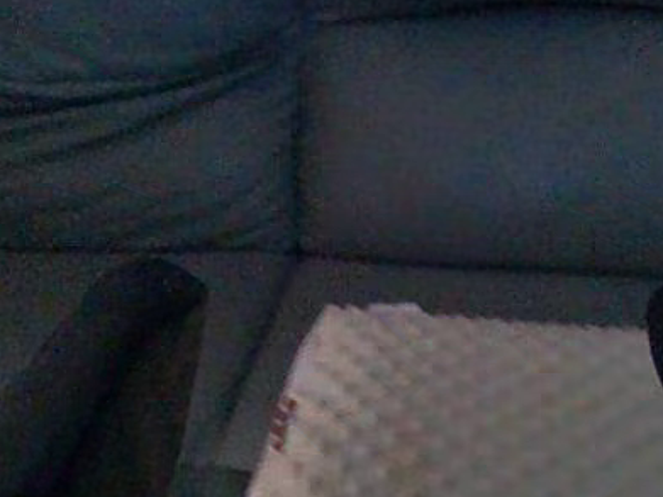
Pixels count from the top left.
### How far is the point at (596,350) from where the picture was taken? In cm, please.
46.4

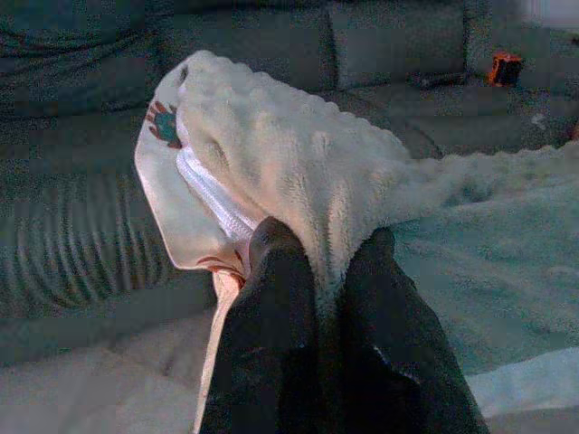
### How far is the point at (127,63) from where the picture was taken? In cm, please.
94.2

